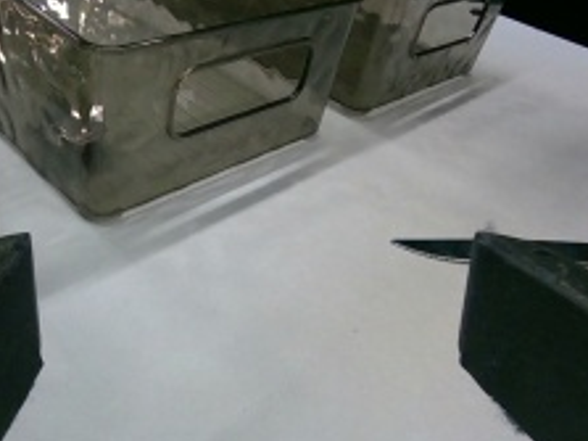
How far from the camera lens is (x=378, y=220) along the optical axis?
275 mm

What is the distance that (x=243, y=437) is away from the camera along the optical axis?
0.561ft

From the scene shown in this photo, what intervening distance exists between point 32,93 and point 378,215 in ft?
0.534

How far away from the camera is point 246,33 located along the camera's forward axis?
0.226 m

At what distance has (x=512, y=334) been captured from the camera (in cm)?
9.2

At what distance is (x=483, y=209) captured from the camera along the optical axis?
0.994ft

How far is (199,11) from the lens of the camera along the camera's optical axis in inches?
14.24

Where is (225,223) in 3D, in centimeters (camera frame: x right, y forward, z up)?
(-3.0, 24.7, -0.1)

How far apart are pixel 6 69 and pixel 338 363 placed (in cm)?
17.9

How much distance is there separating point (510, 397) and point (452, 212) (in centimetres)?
20.8

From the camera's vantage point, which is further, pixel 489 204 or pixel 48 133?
pixel 489 204

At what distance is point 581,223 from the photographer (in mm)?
313

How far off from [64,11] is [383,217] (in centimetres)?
26.9

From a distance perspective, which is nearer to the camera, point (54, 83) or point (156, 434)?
point (156, 434)

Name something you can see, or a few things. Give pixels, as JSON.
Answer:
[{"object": "knife", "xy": [570, 254]}]

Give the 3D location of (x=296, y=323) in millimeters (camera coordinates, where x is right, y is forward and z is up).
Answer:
(0, 213, -38)

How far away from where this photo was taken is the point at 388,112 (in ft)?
1.204

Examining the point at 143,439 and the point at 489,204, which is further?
the point at 489,204
